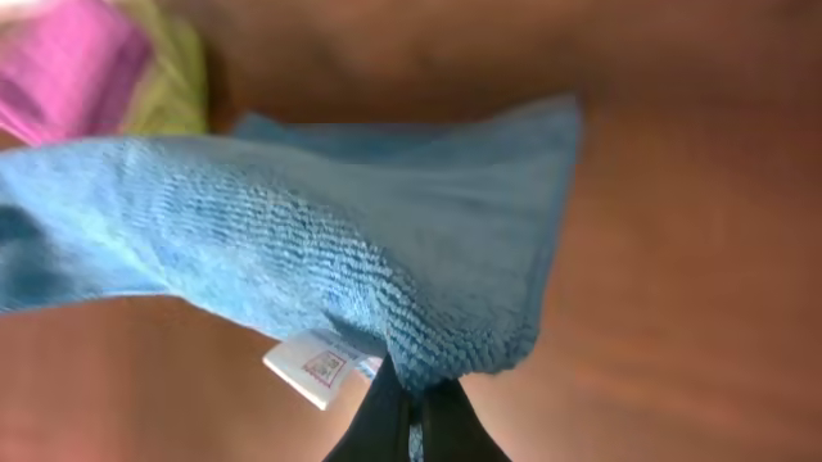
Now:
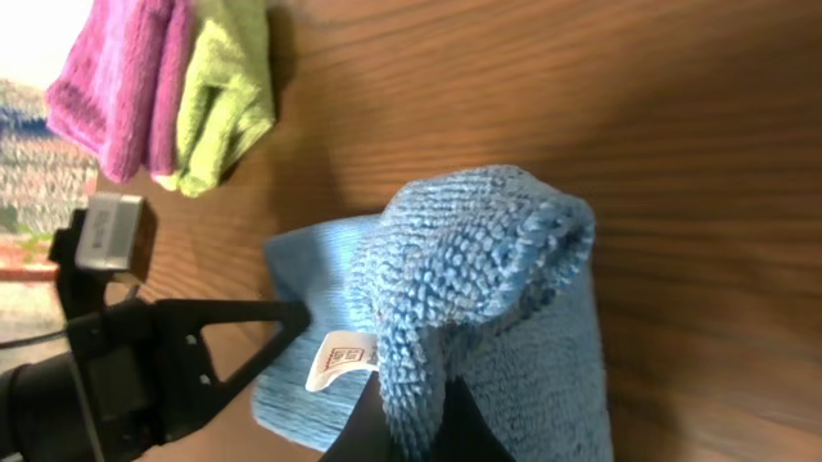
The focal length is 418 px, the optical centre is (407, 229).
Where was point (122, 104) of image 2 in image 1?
[65, 103]
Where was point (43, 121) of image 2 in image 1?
out of view
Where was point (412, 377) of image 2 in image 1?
moved
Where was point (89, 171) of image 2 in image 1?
out of view
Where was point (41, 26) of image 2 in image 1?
out of view
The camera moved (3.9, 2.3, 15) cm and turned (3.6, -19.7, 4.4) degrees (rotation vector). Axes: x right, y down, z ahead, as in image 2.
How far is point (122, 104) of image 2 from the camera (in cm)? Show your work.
Same point in image 1: (65, 103)
Lens distortion: small
Without the rotation = (65, 103) rotated by (-3.6, 19.7, -4.4) degrees = (255, 168)
Disparity in x = 255 - 122 = 133 px
Pixels from centre = 255 - 407 = -152 px
Depth = (focal length * move right - pixels from centre * move ahead) / disparity = (418 * 3.9 - (-152) * 15) / 133 = (1630.2 - (-2280)) / 133 = 3910.2 / 133 = 29.4 cm
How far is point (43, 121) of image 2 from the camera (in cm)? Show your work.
Same point in image 1: out of view, so can't triangulate
Depth: about 82.8 cm
